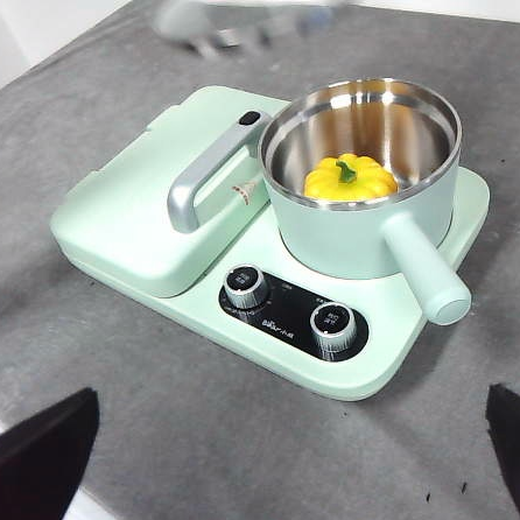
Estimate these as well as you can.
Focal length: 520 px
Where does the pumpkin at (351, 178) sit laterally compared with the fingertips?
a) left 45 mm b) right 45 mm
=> b
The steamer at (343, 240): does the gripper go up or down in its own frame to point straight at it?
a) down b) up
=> a
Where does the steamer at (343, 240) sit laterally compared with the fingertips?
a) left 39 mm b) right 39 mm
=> b
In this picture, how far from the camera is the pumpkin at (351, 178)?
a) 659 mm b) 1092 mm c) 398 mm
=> c
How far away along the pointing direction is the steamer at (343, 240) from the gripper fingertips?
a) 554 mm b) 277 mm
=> b
